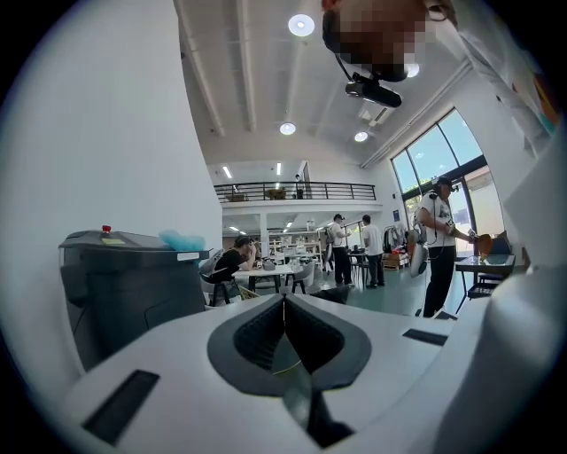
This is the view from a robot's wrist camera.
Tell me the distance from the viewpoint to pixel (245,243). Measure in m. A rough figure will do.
1.8 metres

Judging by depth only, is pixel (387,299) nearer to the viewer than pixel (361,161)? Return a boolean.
True

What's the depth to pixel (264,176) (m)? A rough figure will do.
6.8 metres

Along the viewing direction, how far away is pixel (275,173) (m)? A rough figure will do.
6.6 metres

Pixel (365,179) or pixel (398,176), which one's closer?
Pixel (398,176)

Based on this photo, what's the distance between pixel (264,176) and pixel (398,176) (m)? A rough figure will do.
6.3 metres

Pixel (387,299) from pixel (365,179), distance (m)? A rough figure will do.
5.6 metres

